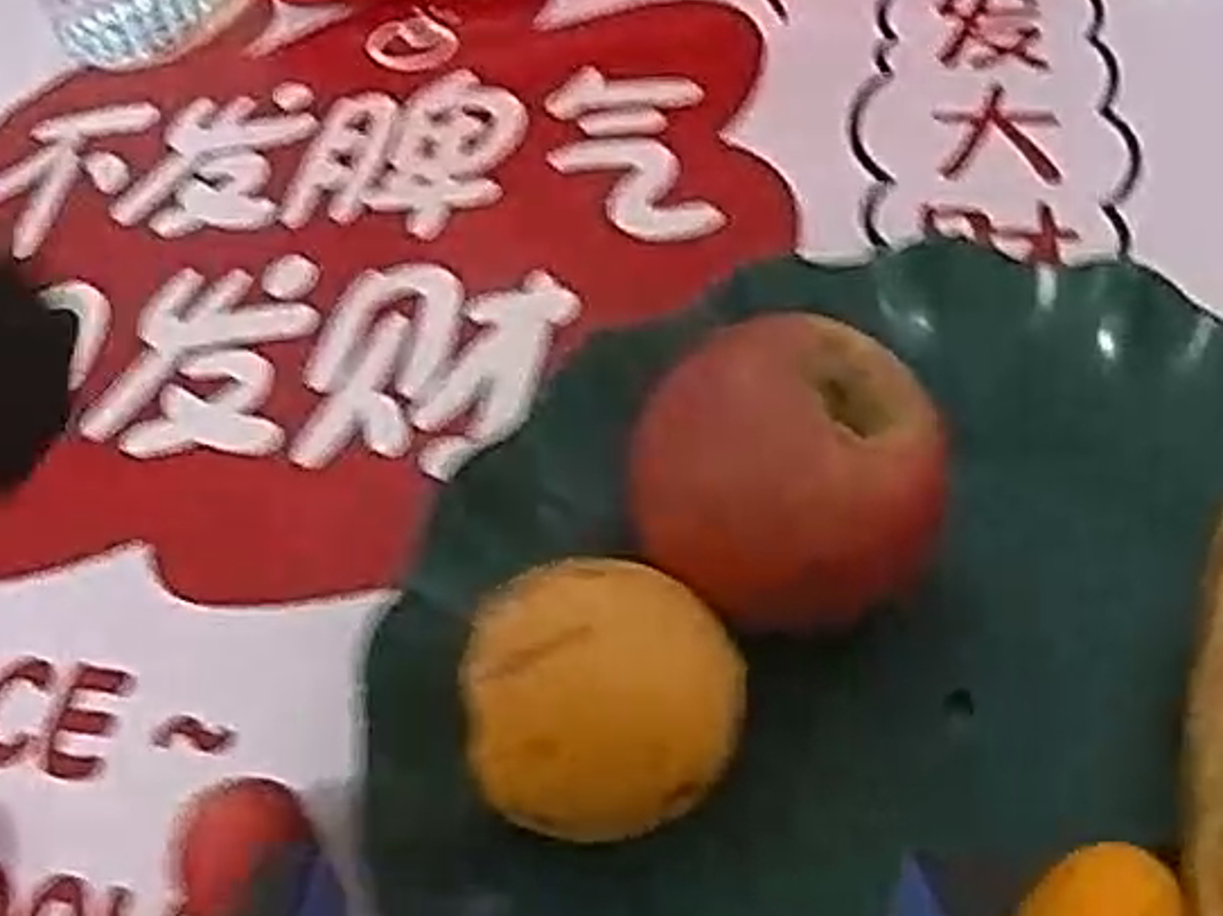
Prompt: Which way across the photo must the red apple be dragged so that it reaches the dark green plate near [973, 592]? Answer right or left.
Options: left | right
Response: right

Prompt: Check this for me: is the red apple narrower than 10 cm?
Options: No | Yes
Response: Yes

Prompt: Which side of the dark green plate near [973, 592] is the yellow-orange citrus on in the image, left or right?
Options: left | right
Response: left

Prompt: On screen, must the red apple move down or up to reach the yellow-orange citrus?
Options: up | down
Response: down

